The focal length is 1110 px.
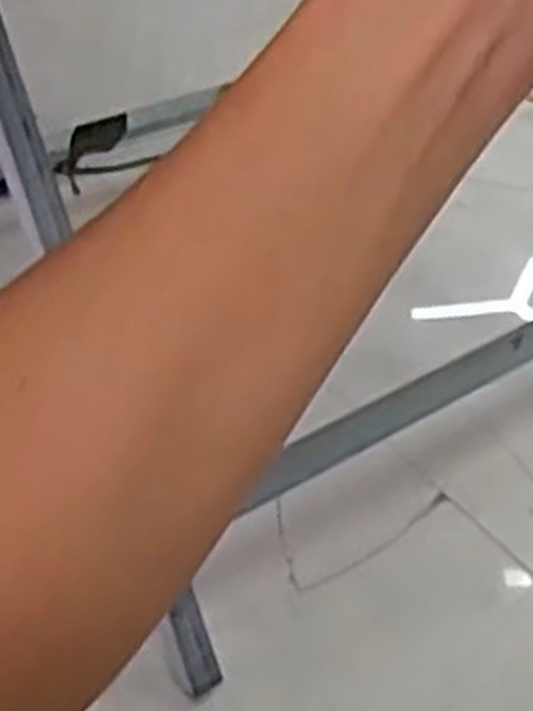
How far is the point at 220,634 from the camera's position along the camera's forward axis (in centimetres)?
82.6

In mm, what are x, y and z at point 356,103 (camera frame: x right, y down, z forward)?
(18, -50, 218)

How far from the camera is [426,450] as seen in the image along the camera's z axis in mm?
996

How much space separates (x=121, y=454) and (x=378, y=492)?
75.7 cm

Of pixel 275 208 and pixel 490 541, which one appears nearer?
pixel 275 208

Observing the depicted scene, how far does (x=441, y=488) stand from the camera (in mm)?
971

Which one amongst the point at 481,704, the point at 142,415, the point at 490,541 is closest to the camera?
the point at 142,415

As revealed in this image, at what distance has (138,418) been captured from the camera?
0.22m

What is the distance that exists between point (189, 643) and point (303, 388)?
56.8 cm

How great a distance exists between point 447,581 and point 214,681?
0.724 ft

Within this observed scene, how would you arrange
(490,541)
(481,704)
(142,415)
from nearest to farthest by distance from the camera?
(142,415) → (481,704) → (490,541)

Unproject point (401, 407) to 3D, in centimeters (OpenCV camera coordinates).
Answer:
(10.7, 4.0, 87.8)

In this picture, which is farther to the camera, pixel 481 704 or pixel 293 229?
pixel 481 704

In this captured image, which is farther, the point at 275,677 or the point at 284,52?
the point at 275,677

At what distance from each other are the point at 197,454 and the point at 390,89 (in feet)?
0.28

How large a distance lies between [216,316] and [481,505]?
775 mm

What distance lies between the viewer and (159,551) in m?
0.23

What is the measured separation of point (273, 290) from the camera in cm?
22.3

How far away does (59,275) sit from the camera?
22.6cm

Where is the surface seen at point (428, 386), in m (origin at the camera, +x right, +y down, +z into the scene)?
(0.131, 0.025, 0.902)

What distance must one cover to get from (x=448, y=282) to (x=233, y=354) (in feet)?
3.11

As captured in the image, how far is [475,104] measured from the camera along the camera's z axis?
0.23 meters

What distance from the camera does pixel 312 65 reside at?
0.22 m
